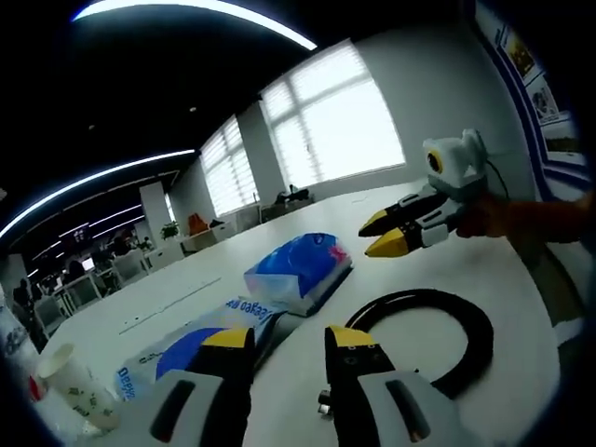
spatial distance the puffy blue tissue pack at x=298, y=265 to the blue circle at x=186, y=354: 0.17 m
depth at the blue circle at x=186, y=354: 0.16 m
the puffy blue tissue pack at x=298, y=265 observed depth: 0.24 m
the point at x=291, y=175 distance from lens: 2.88 m
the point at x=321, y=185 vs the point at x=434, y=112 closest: the point at x=434, y=112
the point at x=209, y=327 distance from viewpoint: 0.21 m
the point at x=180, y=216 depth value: 5.16 m
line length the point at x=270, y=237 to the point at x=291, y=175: 2.28 m
